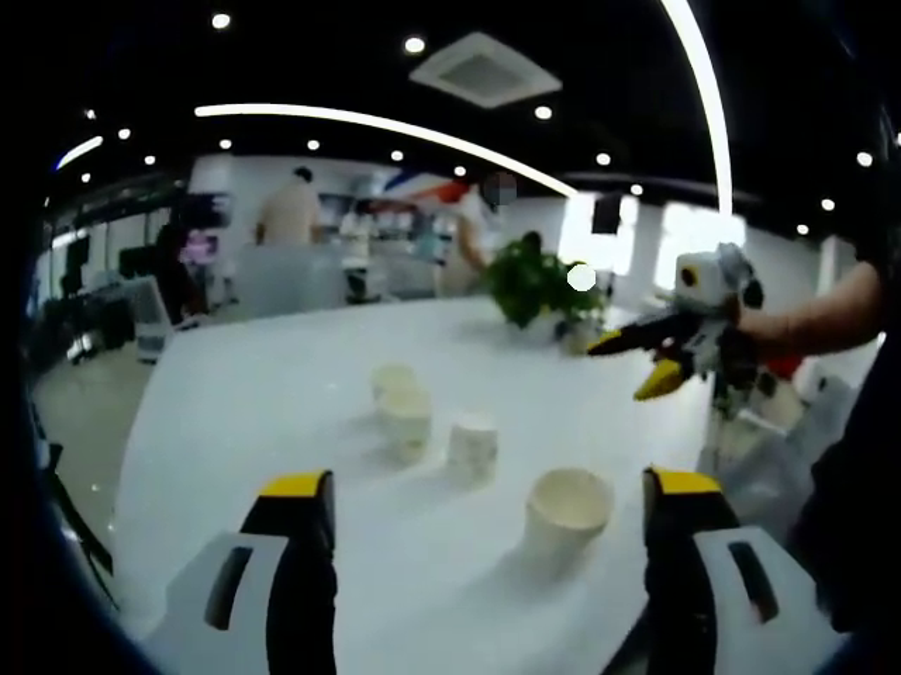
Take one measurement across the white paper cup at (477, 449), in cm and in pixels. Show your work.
Physical span ≈ 5.8 cm
Endpoints: (448, 449), (497, 449)
Apparent span = 497 - 448 = 49 px
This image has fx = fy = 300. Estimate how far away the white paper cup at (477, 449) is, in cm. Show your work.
Distance = focal length × physical span / apparent span = 300 × 5.8 / 49 = 35.5 cm
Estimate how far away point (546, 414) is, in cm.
53.7
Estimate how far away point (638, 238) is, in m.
4.73
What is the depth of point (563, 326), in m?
0.92
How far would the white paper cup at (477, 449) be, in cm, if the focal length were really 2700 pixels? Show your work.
Distance = focal length × physical span / apparent span = 2700 × 5.8 / 49 = 319.6 cm
